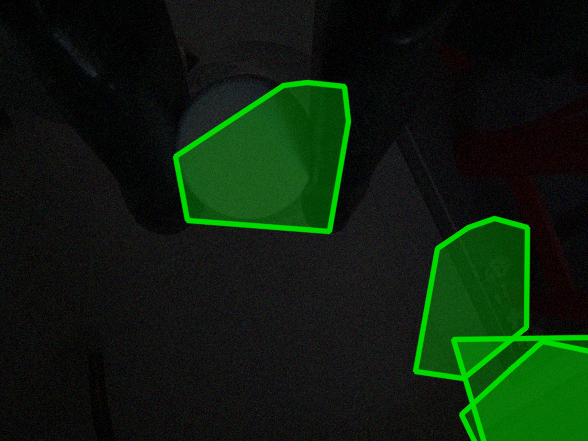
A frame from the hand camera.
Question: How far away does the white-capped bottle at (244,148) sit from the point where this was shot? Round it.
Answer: 0.07 metres

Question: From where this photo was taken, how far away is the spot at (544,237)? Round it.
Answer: 0.64 metres

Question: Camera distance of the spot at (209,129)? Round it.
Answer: 0.07 metres

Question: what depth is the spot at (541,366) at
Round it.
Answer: 0.77 metres

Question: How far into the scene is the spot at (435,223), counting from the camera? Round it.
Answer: 0.71 metres

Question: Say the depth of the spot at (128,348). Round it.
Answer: 0.61 metres

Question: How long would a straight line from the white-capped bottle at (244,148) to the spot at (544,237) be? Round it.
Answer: 0.70 metres

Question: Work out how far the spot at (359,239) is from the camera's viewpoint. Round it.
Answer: 0.68 metres

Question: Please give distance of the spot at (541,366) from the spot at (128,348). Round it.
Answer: 0.75 metres

